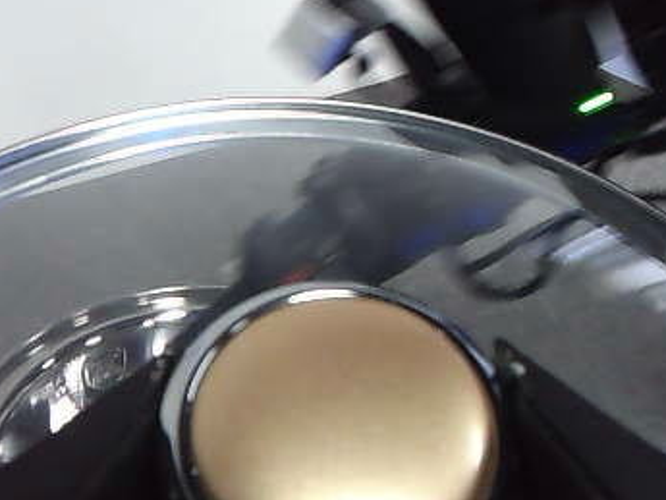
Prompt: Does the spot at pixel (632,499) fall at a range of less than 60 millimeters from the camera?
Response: No.

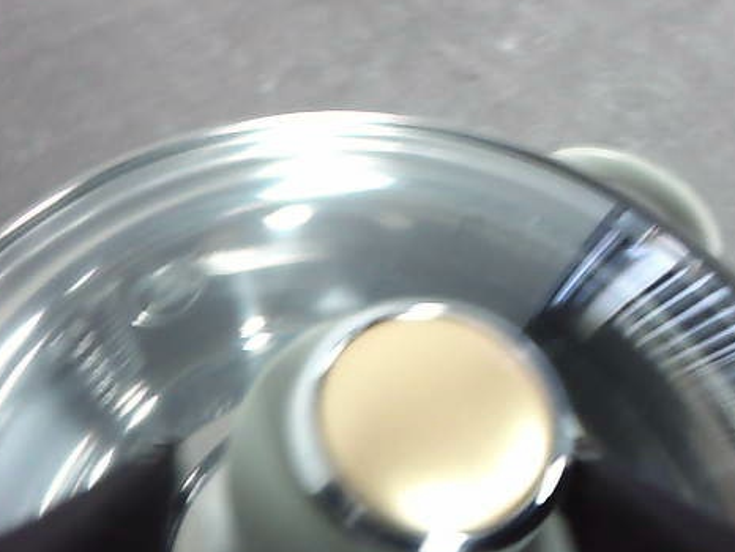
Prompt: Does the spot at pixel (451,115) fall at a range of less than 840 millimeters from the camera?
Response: Yes.

